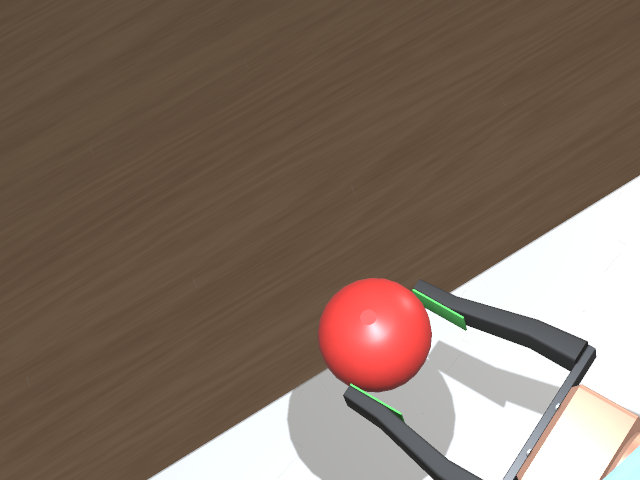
How much distance separates the camera from the point at (379, 283), in meters? Round it. approx. 1.4 metres
How much distance separates the camera from the point at (542, 430), in meters? Round it. approx. 1.4 metres
How much distance separates the camera from the point at (327, 338), in meters? Round it. approx. 1.4 metres
How much distance separates the camera from the point at (630, 8), in meters? Round it. approx. 2.9 metres
How much distance separates the camera from the point at (461, 272), in meters? Round it. approx. 2.7 metres
